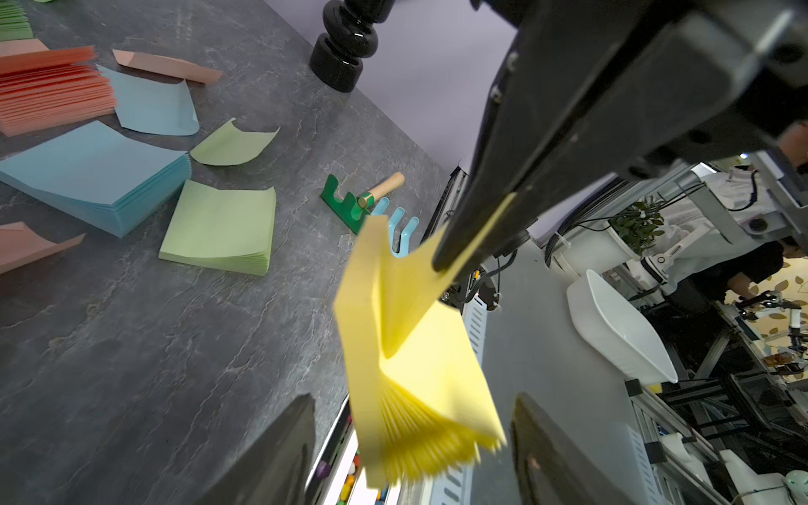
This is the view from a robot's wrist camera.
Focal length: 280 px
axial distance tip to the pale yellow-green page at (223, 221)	17.0 cm.
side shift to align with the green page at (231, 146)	Left by 19.3 cm.
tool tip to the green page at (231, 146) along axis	26.4 cm.
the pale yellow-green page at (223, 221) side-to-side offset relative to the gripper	Left by 16.1 cm.
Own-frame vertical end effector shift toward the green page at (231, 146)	Up.
